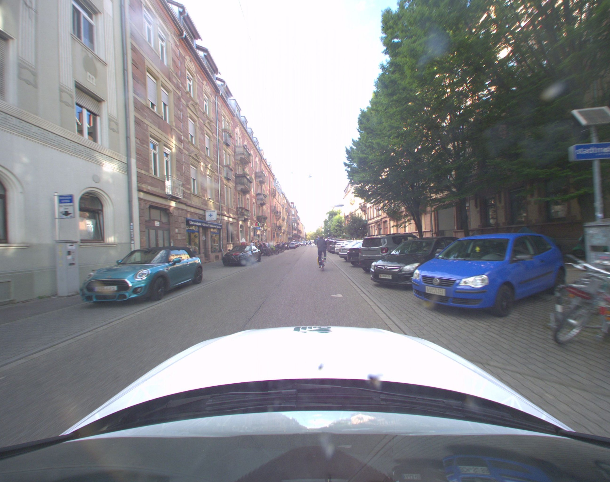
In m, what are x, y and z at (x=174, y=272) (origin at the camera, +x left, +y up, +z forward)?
(4.10, -0.99, 6.95)

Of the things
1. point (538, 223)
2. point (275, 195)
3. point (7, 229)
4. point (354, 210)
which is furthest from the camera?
point (354, 210)

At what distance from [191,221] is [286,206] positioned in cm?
6166

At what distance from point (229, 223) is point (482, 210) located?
21.0 meters

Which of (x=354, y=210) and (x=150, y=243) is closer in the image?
(x=150, y=243)

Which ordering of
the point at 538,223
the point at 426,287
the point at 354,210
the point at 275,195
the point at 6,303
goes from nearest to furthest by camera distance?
1. the point at 426,287
2. the point at 6,303
3. the point at 538,223
4. the point at 275,195
5. the point at 354,210

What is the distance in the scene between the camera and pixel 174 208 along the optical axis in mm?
13640

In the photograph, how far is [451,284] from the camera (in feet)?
13.9

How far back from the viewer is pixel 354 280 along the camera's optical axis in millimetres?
8725

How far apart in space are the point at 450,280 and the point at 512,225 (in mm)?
12541

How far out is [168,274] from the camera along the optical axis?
6526mm

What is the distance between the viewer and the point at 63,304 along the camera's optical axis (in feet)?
19.9

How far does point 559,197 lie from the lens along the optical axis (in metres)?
6.43

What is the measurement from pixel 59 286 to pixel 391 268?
10.5 m

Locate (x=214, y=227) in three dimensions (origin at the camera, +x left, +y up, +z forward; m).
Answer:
(7.88, 1.02, 18.96)

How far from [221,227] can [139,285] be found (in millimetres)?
15402

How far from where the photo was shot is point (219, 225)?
65.6 feet

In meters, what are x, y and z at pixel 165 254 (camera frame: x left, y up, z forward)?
(5.52, -0.57, 8.75)

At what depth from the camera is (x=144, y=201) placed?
11157mm

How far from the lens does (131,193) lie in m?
10.5

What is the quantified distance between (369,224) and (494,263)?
43.6m

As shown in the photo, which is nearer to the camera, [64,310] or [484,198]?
[64,310]

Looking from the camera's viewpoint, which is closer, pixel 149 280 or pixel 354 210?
pixel 149 280
